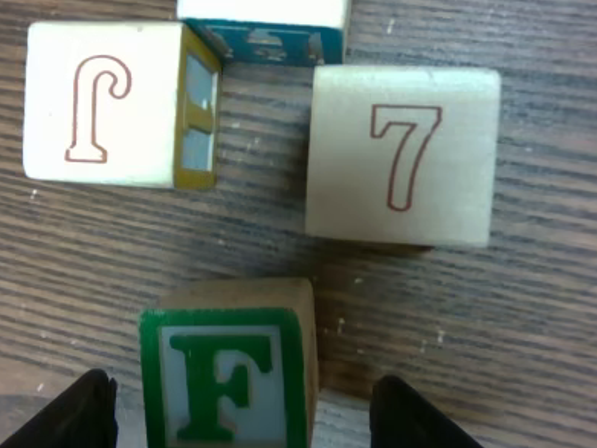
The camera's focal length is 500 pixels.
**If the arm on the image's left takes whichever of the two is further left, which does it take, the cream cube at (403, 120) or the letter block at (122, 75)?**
the letter block

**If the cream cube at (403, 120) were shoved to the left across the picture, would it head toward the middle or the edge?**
the middle

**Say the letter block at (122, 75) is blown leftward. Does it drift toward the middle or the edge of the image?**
the edge

